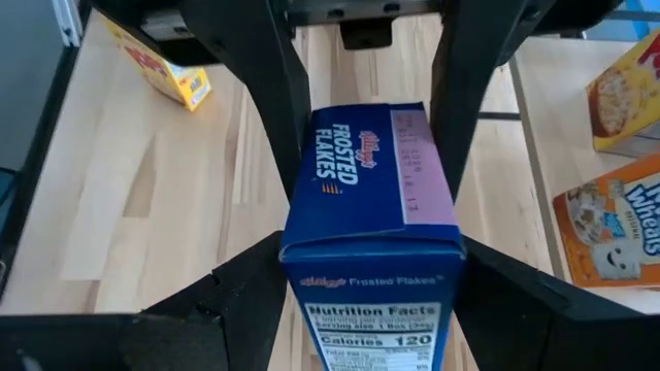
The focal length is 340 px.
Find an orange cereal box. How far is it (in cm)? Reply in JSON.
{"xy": [608, 210], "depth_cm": 22.3}
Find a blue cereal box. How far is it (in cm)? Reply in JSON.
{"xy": [372, 254], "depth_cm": 7.6}
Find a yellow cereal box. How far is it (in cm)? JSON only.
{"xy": [624, 91], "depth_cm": 26.7}
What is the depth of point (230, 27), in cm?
10.2
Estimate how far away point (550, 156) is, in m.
0.291
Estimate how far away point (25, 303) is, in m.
0.350
